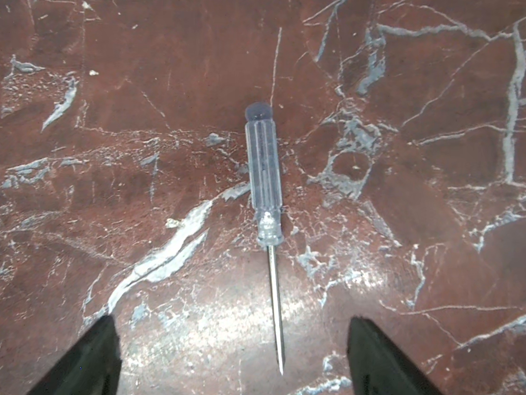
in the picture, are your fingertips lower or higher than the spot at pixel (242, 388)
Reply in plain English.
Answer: The fingertips are higher in the picture.
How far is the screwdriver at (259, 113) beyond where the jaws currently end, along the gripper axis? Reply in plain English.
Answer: The screwdriver at (259, 113) is 10.9 cm ahead.
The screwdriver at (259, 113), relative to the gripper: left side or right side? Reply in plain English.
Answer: right
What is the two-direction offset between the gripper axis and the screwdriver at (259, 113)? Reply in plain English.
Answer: The gripper should go 1.5 cm right and 2.6 cm up.
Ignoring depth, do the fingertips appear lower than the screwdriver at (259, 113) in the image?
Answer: Yes.
